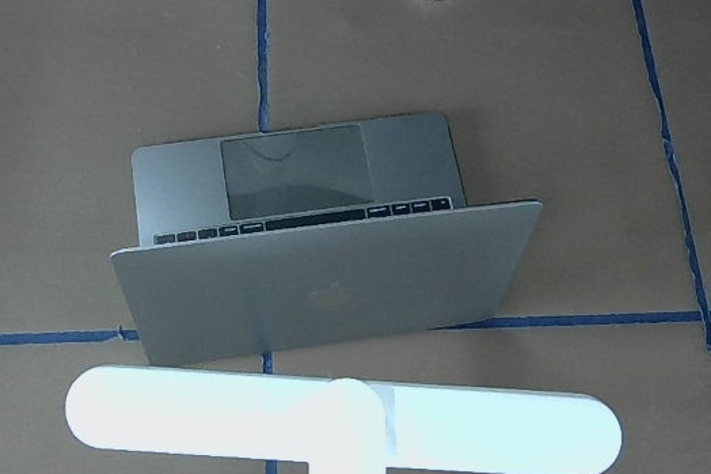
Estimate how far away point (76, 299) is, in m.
0.84
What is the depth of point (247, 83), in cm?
93.7
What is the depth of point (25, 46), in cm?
94.7
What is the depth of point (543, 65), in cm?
96.7
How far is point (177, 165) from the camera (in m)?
0.89
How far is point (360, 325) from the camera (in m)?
0.83
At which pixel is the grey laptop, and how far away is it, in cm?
(257, 243), 64.8 cm
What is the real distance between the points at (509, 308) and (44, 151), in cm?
46.3
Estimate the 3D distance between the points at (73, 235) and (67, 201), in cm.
3.7
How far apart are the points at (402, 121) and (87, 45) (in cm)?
32.9
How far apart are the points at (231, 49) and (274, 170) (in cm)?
15.2
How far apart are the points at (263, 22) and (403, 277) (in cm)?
37.3
